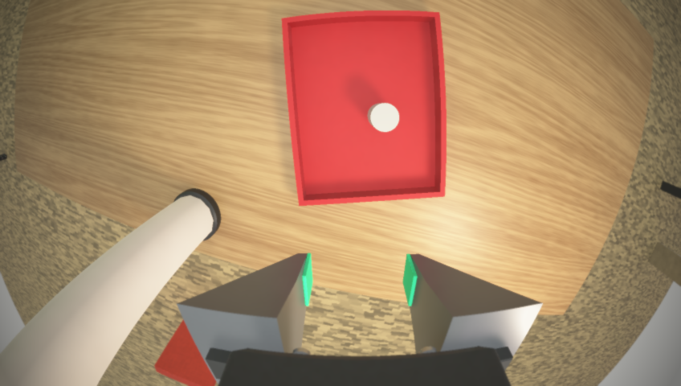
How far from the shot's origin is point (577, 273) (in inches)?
18.58

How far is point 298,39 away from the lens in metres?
0.345

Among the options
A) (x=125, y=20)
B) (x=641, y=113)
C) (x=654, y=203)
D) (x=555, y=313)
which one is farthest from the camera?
(x=654, y=203)

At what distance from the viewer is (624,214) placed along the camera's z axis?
1244 millimetres

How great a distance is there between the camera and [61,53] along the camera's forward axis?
1.073ft

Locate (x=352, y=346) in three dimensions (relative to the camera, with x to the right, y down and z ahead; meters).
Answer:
(0.076, 0.940, 1.533)

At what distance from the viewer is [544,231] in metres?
0.436

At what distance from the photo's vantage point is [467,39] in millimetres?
340

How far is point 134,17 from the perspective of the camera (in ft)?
1.057

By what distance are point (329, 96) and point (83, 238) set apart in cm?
211.5

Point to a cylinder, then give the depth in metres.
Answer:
(383,117), 0.334 metres

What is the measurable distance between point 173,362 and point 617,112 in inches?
81.59

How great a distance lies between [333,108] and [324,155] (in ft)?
0.224

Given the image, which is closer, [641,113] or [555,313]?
[641,113]

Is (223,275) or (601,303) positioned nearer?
(223,275)

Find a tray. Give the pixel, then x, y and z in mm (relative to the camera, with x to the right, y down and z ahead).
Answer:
(343, 96), at (4, -134, 370)

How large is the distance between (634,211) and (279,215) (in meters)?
2.427

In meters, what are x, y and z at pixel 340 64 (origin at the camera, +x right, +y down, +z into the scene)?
(0.001, -0.177, 0.356)

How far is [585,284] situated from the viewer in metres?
1.419
